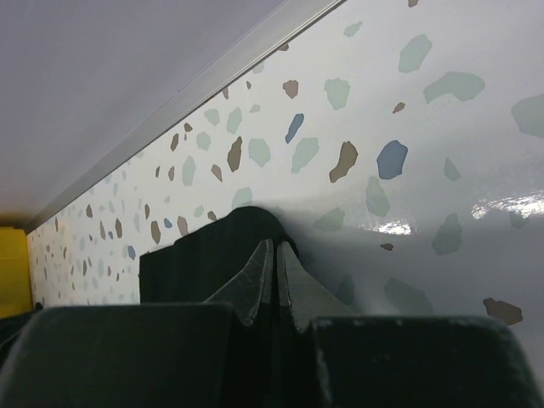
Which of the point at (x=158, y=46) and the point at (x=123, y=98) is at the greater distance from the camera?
point at (x=123, y=98)
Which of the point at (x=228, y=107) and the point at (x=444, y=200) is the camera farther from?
point at (x=228, y=107)
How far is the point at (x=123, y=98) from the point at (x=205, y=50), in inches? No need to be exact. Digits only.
3
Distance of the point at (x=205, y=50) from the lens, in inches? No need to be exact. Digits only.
8
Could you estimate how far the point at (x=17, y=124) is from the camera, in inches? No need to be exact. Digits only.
10
